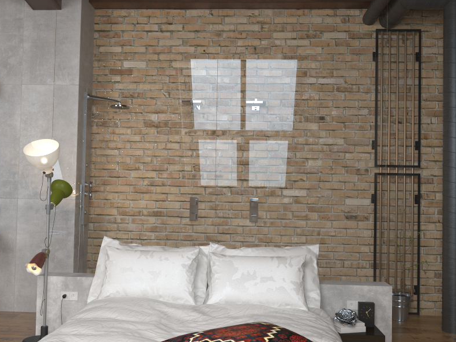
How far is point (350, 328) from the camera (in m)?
3.779
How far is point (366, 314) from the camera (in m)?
3.886
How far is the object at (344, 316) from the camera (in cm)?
374.1
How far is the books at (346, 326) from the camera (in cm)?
380.0
